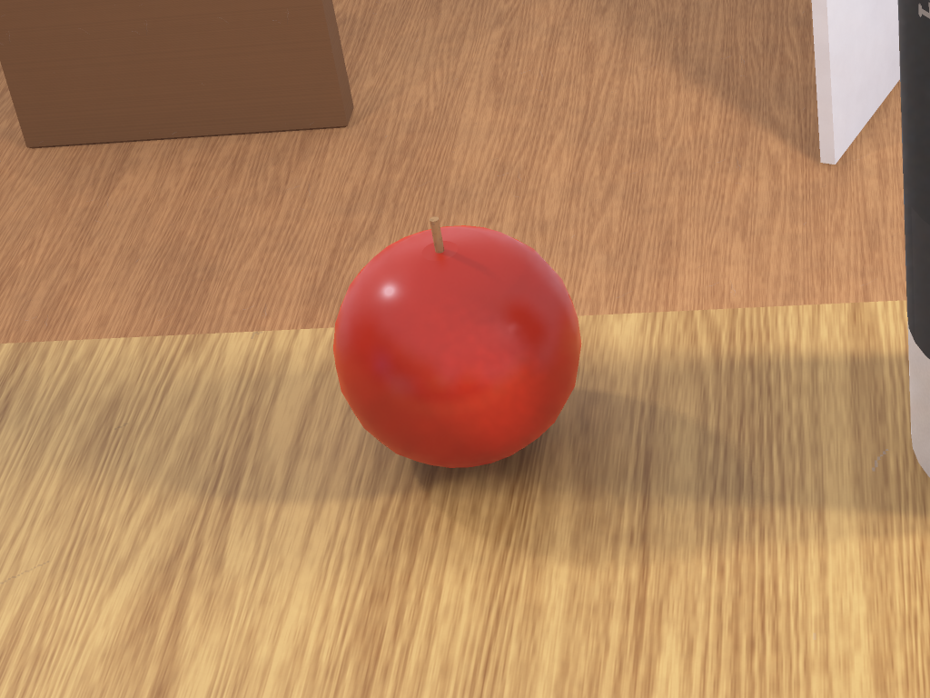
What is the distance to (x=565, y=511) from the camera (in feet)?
1.84

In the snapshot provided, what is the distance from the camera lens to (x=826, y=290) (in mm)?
1697

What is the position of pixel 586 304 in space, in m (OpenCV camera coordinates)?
(0.102, -0.038, 1.733)

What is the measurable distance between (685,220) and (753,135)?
154 millimetres

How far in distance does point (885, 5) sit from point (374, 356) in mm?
1438

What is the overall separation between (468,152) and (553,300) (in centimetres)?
143.0

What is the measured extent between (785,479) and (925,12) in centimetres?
14.5

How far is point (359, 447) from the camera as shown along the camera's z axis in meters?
0.60

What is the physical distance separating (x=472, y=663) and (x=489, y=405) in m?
0.07

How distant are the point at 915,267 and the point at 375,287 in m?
0.14

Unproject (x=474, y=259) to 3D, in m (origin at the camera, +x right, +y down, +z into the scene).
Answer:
(0.003, -0.024, 0.553)

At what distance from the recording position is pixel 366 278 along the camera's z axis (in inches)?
22.12

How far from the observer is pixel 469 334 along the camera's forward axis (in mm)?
541

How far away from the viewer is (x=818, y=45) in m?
1.79

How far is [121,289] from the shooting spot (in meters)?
1.86

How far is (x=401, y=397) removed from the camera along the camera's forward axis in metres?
0.55

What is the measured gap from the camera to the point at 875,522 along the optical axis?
21.16 inches

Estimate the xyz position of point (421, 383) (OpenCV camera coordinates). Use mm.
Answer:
(-11, 9, 544)

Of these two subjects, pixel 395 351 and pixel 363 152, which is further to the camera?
pixel 363 152

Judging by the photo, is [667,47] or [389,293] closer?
[389,293]
